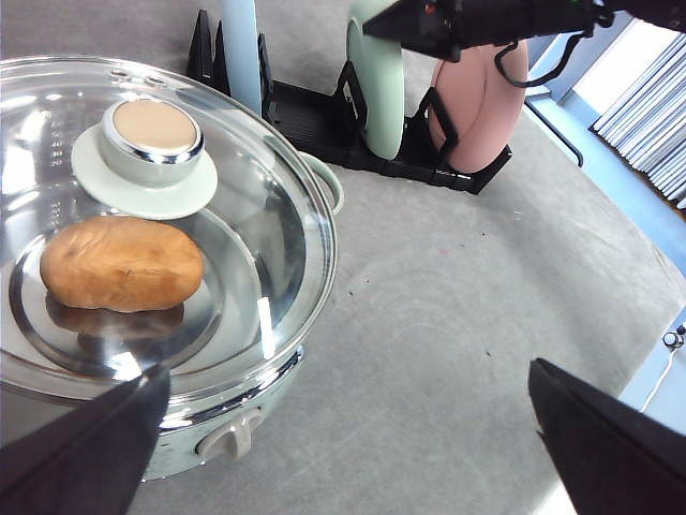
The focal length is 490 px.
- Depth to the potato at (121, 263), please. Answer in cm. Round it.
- 30 centimeters
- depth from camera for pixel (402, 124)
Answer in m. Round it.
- 0.55 meters
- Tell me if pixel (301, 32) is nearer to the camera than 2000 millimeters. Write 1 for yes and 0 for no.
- 1
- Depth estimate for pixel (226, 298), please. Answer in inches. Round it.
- 15 inches
